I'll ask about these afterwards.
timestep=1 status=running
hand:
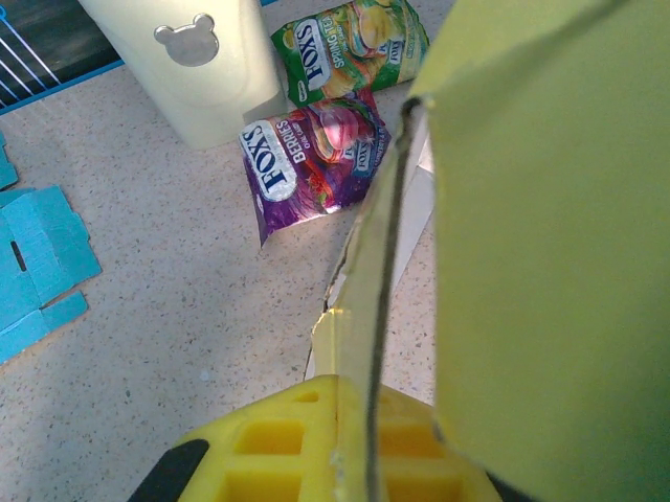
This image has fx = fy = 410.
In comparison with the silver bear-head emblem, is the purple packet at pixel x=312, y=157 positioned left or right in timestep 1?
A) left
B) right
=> B) right
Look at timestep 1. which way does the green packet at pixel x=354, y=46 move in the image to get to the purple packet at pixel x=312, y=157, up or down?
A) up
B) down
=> B) down
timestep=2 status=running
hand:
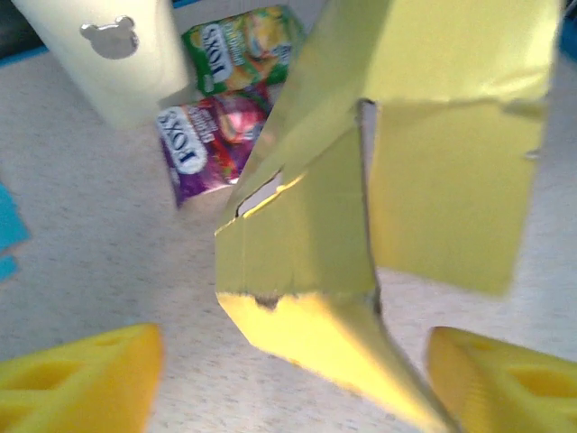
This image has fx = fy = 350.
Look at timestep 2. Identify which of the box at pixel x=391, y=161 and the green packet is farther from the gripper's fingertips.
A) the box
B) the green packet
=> B) the green packet
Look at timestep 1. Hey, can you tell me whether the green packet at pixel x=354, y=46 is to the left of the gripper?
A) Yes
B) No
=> B) No
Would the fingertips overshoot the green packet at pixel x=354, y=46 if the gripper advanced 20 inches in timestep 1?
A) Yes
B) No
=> A) Yes
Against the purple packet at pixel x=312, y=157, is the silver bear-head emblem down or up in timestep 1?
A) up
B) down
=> A) up
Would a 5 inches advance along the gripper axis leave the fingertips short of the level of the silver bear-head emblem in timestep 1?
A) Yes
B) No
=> A) Yes
